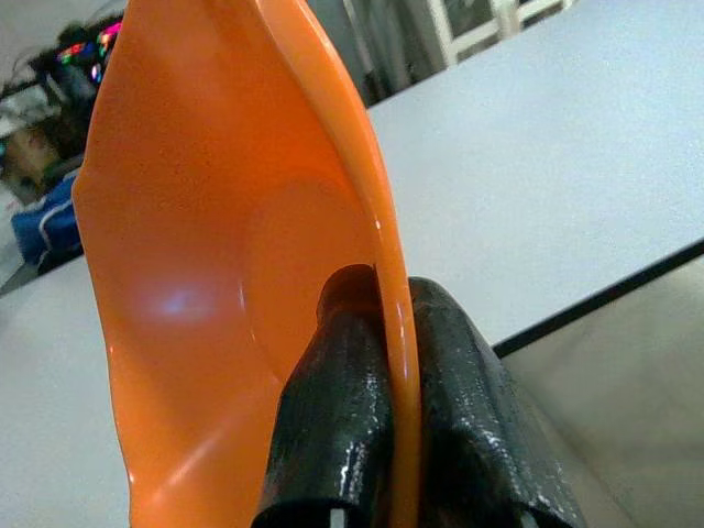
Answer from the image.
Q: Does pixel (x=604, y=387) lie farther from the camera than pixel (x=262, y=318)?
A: yes
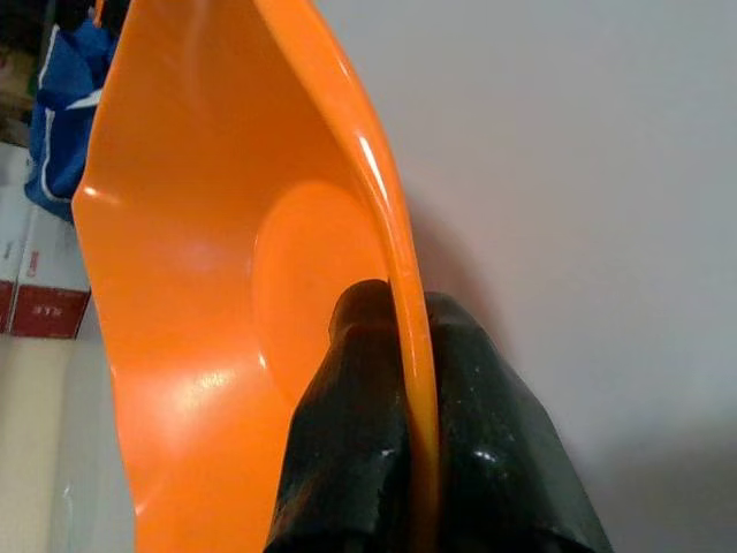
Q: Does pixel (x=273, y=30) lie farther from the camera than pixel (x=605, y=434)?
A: no
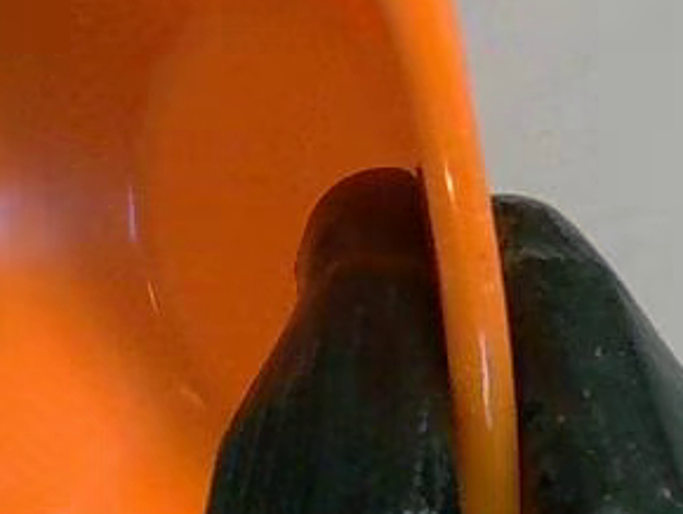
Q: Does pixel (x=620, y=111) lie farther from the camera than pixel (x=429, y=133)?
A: yes
